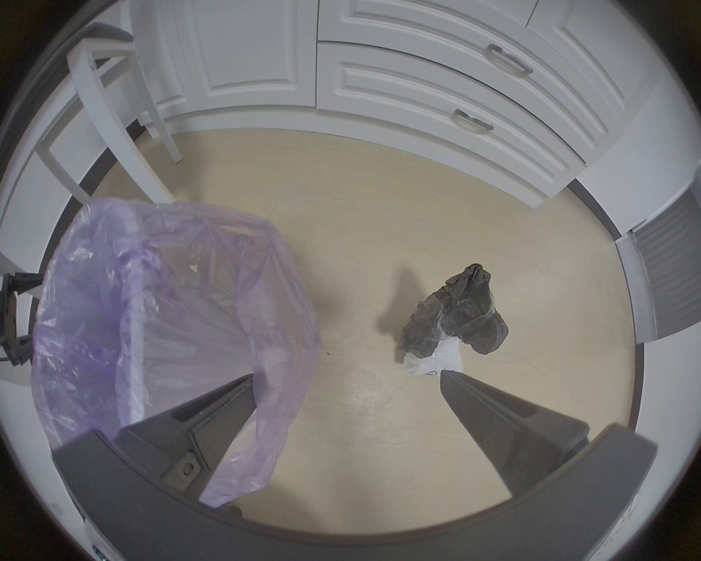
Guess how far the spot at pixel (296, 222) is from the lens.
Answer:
0.360m.
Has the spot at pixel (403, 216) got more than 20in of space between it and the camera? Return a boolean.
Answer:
False
